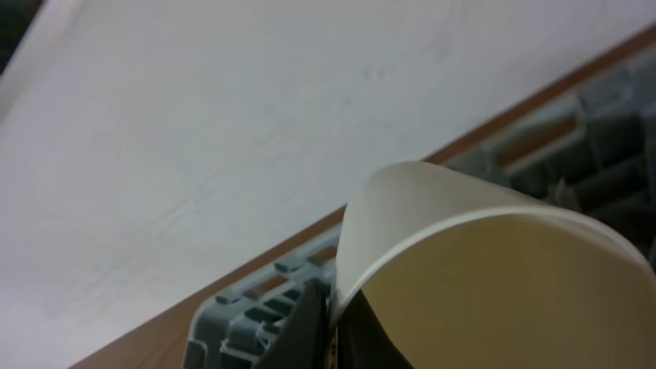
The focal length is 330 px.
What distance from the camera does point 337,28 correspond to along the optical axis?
0.308m

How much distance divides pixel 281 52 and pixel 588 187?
0.296 m

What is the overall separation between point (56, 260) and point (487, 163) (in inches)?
24.67

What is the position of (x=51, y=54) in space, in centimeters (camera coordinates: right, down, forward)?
(-25.9, -12.2, 31.2)

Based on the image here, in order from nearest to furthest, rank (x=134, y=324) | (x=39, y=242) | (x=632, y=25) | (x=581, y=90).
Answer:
(x=581, y=90) → (x=632, y=25) → (x=39, y=242) → (x=134, y=324)

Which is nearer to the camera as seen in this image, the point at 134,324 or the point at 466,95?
the point at 466,95

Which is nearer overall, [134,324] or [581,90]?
[581,90]

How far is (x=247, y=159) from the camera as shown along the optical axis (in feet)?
1.326

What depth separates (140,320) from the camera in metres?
0.674

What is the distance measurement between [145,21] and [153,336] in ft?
1.871

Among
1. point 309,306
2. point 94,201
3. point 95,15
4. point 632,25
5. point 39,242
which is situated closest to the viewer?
point 309,306

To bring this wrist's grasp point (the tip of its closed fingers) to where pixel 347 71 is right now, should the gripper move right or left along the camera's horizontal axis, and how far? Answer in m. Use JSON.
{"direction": "right", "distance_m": 0.023}

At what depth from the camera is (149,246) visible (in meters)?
0.508

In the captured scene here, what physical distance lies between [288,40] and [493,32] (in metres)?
0.197

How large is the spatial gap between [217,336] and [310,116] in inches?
10.76

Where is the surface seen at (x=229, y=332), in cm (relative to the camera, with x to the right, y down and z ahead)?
(-11.3, 17.7, 39.1)

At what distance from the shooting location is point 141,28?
300 mm

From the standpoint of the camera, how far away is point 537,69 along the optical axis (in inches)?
13.65

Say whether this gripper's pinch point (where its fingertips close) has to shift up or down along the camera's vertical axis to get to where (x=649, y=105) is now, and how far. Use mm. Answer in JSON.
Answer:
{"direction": "up", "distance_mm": 90}

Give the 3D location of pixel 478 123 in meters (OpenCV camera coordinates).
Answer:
(0.179, -0.069, 0.387)

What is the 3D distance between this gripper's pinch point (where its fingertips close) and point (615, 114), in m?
0.267

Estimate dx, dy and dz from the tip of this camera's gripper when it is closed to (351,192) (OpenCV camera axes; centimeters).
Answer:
(3.5, -2.2, 35.5)

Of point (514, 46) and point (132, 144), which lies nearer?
point (514, 46)

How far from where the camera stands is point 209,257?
536mm

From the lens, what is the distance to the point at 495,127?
0.378 m

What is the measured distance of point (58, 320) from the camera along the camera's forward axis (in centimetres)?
65.5

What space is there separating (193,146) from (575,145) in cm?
37.2
